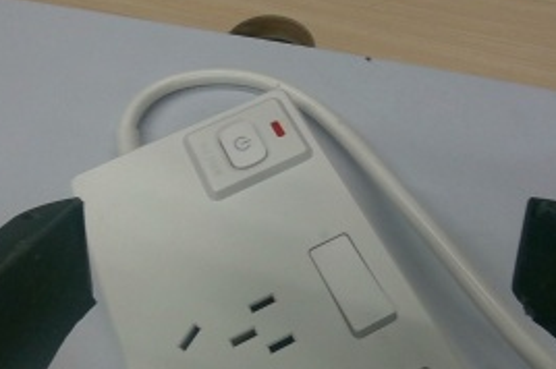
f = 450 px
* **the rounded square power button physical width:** 12 mm.
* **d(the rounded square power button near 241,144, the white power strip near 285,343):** 67 mm.
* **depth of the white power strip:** 127 mm.
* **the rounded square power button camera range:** 155 mm.
